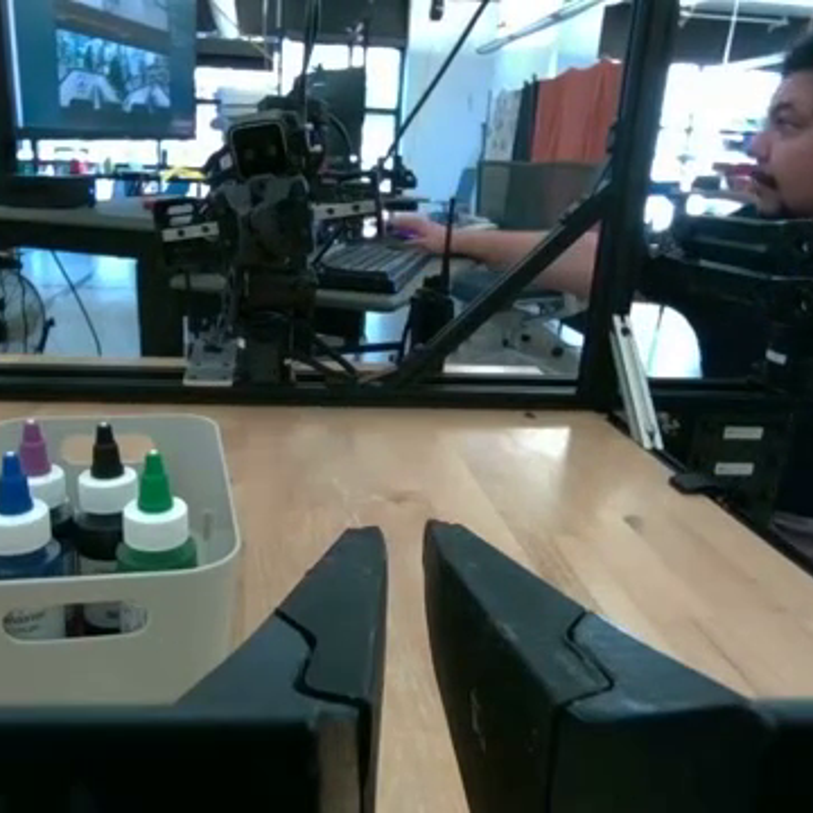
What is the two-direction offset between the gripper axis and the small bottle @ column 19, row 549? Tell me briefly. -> Move 137 millimeters to the left and 98 millimeters down.
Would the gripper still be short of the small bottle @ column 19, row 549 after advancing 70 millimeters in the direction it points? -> yes
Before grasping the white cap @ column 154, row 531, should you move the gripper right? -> no
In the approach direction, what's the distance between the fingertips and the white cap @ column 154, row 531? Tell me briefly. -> About 168 millimeters, forward only.
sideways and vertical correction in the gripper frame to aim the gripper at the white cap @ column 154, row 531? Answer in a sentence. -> Move the gripper 82 millimeters to the left and 92 millimeters down.
